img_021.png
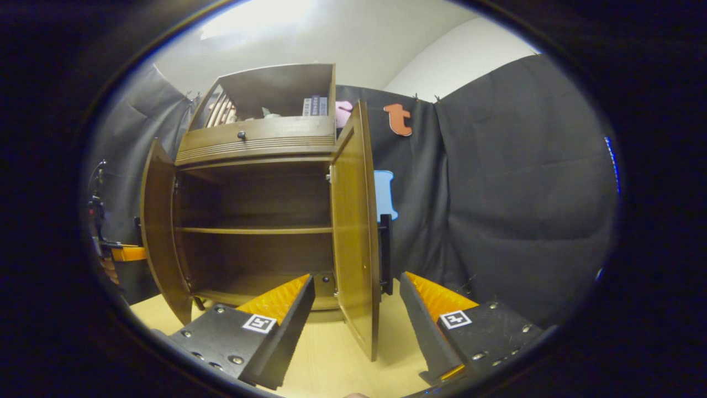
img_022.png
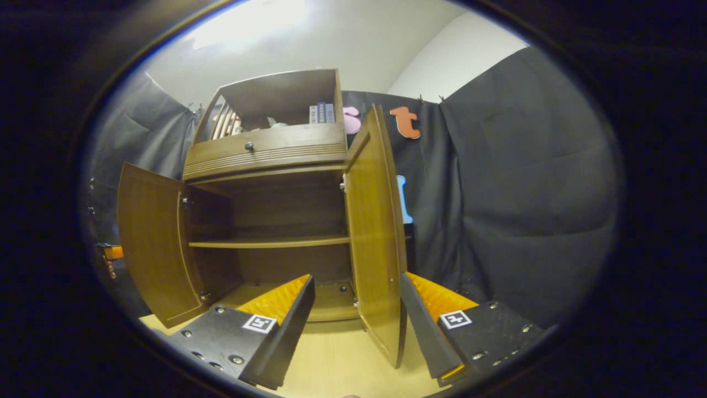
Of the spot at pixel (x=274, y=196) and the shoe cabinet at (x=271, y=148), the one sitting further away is the spot at pixel (x=274, y=196).
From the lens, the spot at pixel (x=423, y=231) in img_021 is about 97 cm away.
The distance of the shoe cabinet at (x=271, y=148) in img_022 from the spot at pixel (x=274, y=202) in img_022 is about 39 cm.
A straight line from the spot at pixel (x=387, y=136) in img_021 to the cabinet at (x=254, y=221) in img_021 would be 94 cm long.
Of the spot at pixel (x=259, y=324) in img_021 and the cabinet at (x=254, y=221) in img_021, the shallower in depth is the spot at pixel (x=259, y=324) in img_021.
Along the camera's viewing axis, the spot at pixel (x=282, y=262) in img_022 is 78 cm out.
